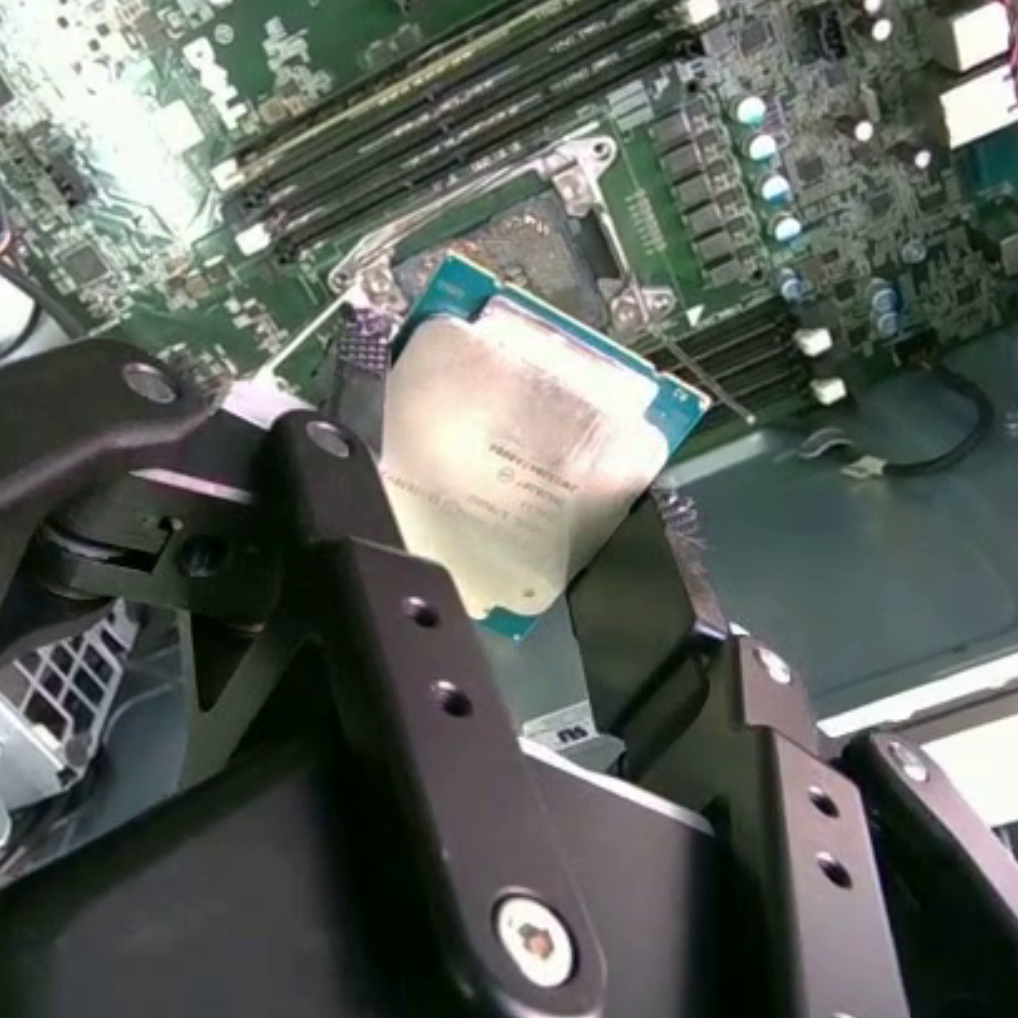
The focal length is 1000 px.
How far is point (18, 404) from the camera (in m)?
0.092
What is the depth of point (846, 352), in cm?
34.8
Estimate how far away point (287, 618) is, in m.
0.094
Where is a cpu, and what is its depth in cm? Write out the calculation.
Pixel: (522, 435)
Edges: (391, 363), (618, 525)
Apparent size = sqrt((618 - 391)^2 + (525 - 363)^2) = 279 px
Real size: about 4.3 cm
Depth = focal length * real size / apparent size = 1000 * 4.3 / 279 = 15.4 cm
